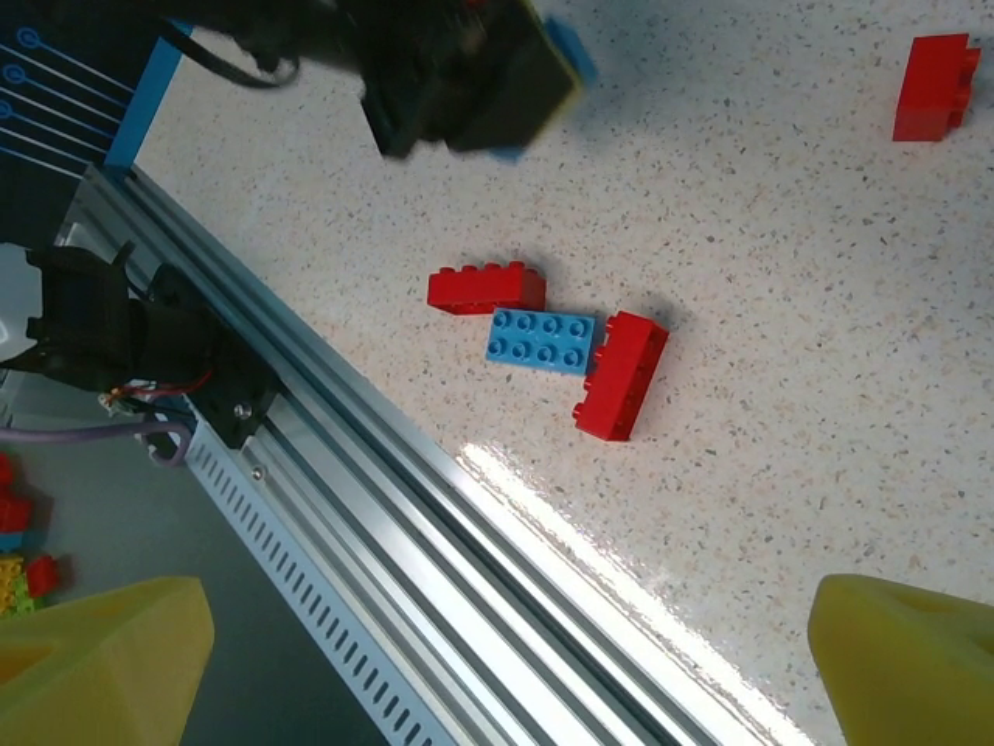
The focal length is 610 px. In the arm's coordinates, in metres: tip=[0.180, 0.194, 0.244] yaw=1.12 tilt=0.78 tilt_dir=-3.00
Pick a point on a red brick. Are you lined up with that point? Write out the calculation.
Red brick: at (485, 286)
Spot straight below the gripper: (740, 514)
Gap right in the picture ≈ -0.124 m
Gap up in the picture ≈ 0.128 m
Picture right, in the arm's axes = (cos(yaw), sin(yaw)) = (cos(1.12), sin(1.12)) = (0.436, 0.900)
Picture up, in the arm's axes = (-sin(yaw), cos(yaw)) = (-0.900, 0.436)
Move = gap right * picture right + gap up * picture up = -0.124 * (0.436, 0.900) + 0.128 * (-0.900, 0.436) = (-0.169, -0.056) m
New position = tip + move = (0.180, 0.194) + (-0.169, -0.056) = (0.011, 0.138) m
Length of the move = sqrt((-0.169)^2 + (-0.056)^2) = 0.178 m
Lined up (within 0.02 m)? 0.178 >= 0.02, so no
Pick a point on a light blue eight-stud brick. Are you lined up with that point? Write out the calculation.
Light blue eight-stud brick: at (542, 341)
Spot straight below the gripper: (740, 514)
Gap right in the picture ≈ -0.095 m
Gap up in the picture ≈ 0.094 m
Picture right, in the arm's axes = (cos(yaw), sin(yaw)) = (cos(1.12), sin(1.12)) = (0.436, 0.900)
Picture up, in the arm's axes = (-sin(yaw), cos(yaw)) = (-0.900, 0.436)
Move = gap right * picture right + gap up * picture up = -0.095 * (0.436, 0.900) + 0.094 * (-0.900, 0.436) = (-0.126, -0.045) m
New position = tip + move = (0.180, 0.194) + (-0.126, -0.045) = (0.054, 0.149) m
Length of the move = sqrt((-0.126)^2 + (-0.045)^2) = 0.134 m
Lined up (within 0.02 m)? 0.134 >= 0.02, so no
